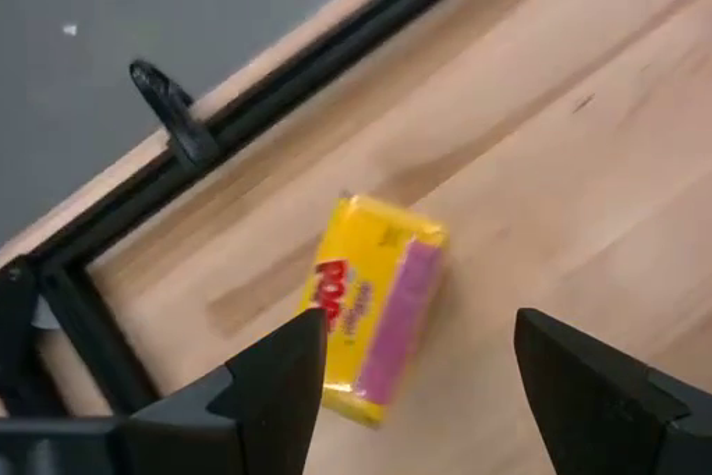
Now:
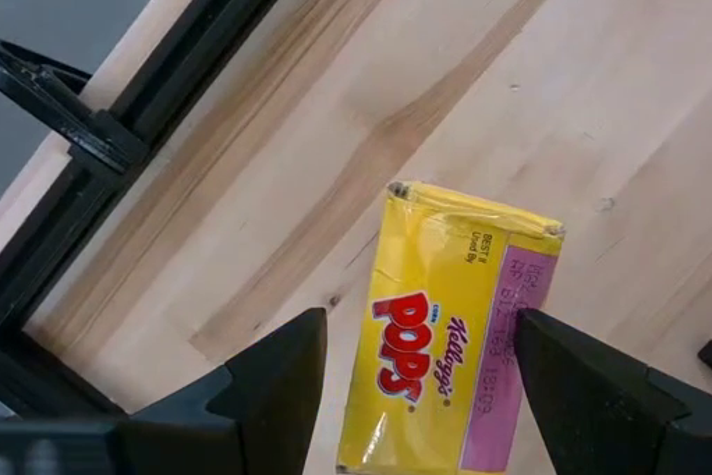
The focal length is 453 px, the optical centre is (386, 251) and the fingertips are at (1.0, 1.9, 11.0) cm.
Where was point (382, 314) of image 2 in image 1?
[319, 272]
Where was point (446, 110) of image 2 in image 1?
[448, 175]
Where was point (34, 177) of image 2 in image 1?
[140, 154]
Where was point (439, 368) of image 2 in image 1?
[348, 315]
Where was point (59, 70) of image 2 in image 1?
[179, 90]
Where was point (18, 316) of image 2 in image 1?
[86, 256]
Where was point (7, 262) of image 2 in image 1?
[93, 213]
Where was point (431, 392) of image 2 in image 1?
[339, 331]
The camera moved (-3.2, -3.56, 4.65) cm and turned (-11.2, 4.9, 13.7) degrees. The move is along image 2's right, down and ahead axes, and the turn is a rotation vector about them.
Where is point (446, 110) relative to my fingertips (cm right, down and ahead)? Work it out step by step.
Match in image 1: (448, 175)
Lens distortion: small
Without the rotation = (448, 175) rotated by (11.2, -4.9, -13.7) degrees = (380, 72)
Disparity in x = 380 − 446 = -66 px
Pixels from centre = 380 − 386 = -6 px
Depth = (focal length × move right − pixels from centre × move ahead) / disparity = (453 × (-3.2) − (-6) × 4.65) / (-66) = (-1449.6 − (-27.9)) / (-66) = -1421.7 / (-66) = 21.5 cm
Right of the camera = (x − centre x) × depth / focal length = (446 − 386) × 21.5 / 453 = 2.8 cm
Down from the camera = (y − centre y) × depth / focal length = (110 − 251) × 21.5 / 453 = -6.7 cm
Offset = (right, down, depth) − fingertips = (2.8, -6.7, 21.5) − (1.0, 1.9, 11.0) = (1.8, -8.6, 10.5) cm
Would the fingertips close on that exact spot? no
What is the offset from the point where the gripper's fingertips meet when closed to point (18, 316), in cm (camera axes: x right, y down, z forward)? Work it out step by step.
Match in image 1: (86, 256)
Lens distortion: small
Without the rotation = (86, 256) rotated by (11.2, -4.9, -13.7) degrees = (26, 246)
Disparity in y = 246 − 316 = -70 px
Pixels from centre = 246 − 251 = -5 px
Depth = (focal length × move down − pixels from centre × move ahead) / disparity = (453 × (-3.56) − (-5) × 4.65) / (-70) = (-1612.68 − (-23.25)) / (-70) = -1589.43 / (-70) = 22.7 cm
Right of the camera ≈ -18.7 cm
Down from the camera ≈ 3.3 cm
Offset = (right, down, depth) − fingertips = (-18.7, 3.3, 22.7) − (1.0, 1.9, 11.0) = (-19.7, 1.4, 11.7) cm
Would the fingertips close on that exact spot? no
